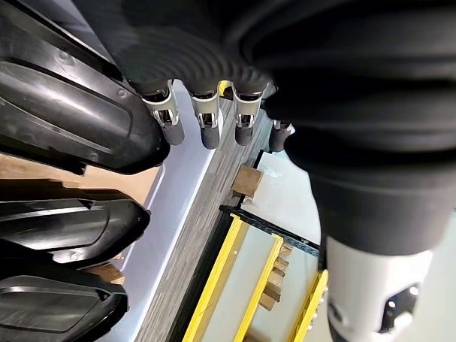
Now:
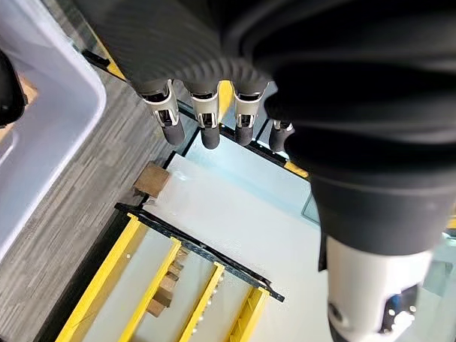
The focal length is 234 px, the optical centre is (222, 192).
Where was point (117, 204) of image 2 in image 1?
[221, 206]
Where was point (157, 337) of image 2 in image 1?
[271, 329]
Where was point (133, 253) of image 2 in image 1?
[239, 250]
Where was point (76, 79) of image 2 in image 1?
hidden
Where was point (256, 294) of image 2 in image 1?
hidden
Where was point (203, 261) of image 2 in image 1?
[307, 257]
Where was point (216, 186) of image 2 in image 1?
hidden
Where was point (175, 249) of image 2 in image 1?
[278, 245]
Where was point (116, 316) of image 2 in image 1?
[232, 307]
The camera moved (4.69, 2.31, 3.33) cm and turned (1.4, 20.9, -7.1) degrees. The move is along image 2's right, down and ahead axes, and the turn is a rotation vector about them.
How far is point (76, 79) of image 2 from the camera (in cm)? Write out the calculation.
Same point in image 1: hidden, so can't triangulate
Estimated depth ~ 35.9 cm
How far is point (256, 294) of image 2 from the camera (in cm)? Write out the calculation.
Same point in image 1: hidden, so can't triangulate
Estimated depth ~ 145.6 cm
